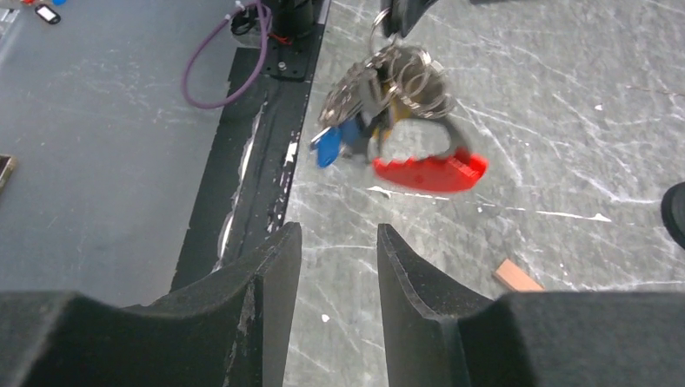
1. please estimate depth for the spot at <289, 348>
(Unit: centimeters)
Around 44.5 centimeters.
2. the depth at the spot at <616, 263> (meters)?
Maybe 0.474 meters.
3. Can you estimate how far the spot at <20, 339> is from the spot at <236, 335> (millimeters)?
Best guess: 42 millimeters.
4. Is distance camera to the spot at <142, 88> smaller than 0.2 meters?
no
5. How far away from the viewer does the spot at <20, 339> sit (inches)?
Estimated at 1.3 inches.
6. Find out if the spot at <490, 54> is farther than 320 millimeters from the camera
yes
